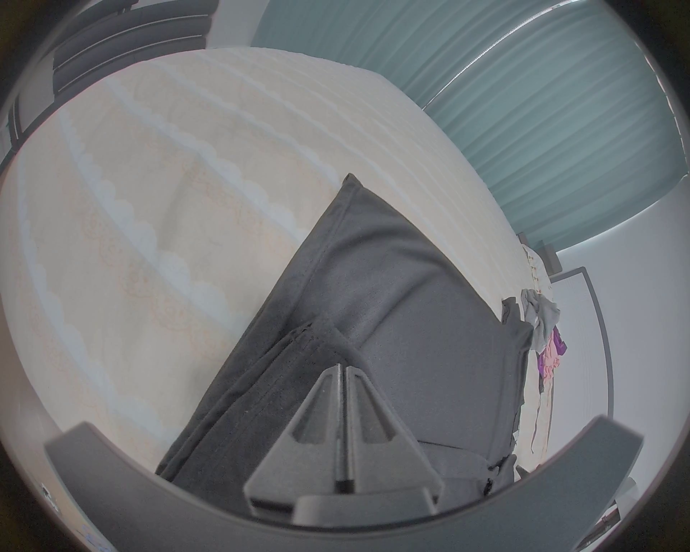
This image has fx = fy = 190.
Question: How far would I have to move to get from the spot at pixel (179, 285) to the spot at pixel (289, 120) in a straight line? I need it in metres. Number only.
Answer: 0.210

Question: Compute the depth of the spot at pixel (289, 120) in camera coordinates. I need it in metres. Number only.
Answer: 0.174

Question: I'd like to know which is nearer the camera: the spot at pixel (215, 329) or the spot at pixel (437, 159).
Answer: spot at pixel (215, 329)

